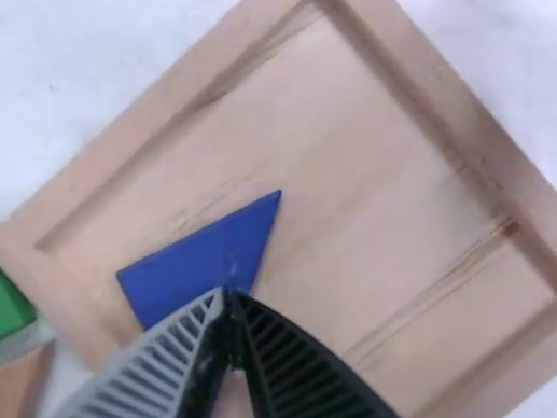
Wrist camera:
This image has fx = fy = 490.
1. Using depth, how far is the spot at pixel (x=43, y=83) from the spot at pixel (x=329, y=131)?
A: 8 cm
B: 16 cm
A
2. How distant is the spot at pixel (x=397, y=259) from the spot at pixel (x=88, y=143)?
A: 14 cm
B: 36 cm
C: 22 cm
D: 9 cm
D
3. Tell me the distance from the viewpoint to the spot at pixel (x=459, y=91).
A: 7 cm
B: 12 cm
B
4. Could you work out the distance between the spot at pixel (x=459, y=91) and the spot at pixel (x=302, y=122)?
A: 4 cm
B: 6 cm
A
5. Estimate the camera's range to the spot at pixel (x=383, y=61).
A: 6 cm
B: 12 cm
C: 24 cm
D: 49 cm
B
